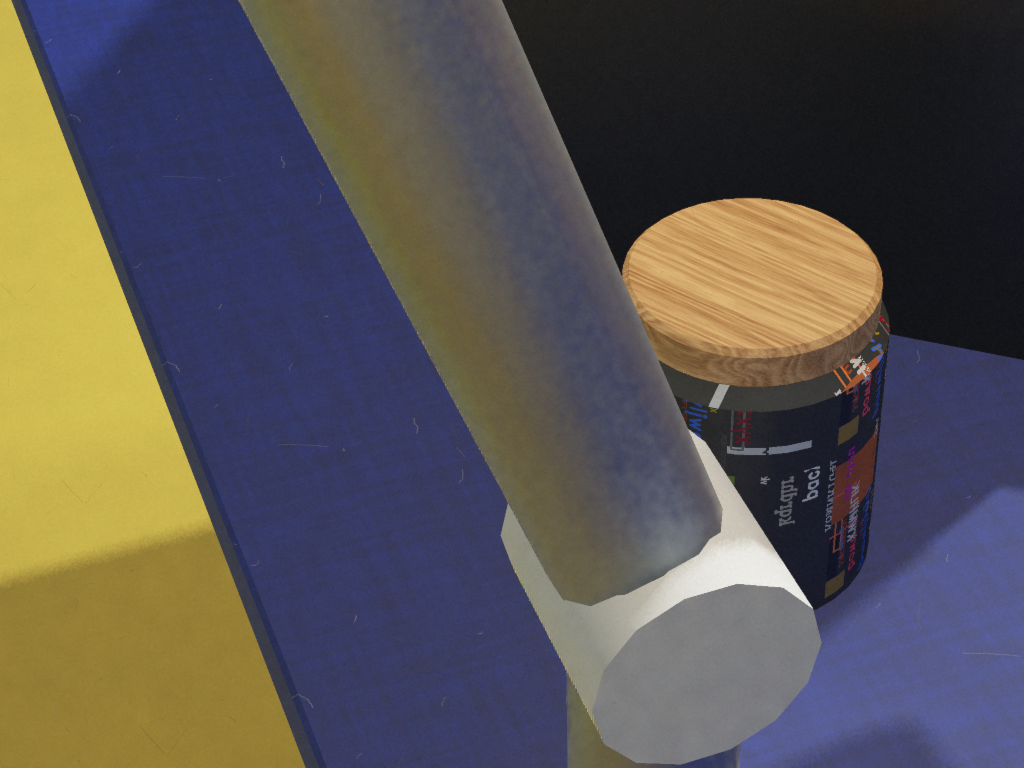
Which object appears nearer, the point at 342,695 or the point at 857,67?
the point at 342,695

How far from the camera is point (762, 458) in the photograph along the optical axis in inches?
28.28

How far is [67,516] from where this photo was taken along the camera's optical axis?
1782 mm

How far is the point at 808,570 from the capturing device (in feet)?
2.478

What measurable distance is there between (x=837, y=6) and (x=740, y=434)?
0.177 meters

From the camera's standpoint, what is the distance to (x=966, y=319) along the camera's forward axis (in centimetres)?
87.0

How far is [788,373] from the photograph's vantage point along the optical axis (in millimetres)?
702

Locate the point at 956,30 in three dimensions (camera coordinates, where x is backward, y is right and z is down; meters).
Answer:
(-0.796, 0.151, -0.120)

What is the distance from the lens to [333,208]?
958 millimetres

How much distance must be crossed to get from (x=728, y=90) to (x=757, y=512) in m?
0.182

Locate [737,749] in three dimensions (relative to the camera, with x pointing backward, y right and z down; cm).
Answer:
(-60.1, 5.8, 9.3)

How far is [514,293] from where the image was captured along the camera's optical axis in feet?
1.537

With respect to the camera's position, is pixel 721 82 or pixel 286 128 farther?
pixel 286 128

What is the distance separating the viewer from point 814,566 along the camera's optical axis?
2.479 ft

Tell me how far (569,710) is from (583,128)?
1.087 ft

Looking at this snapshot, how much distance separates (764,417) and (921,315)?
0.189 meters

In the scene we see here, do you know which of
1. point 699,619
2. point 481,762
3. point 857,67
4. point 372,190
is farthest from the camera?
point 857,67
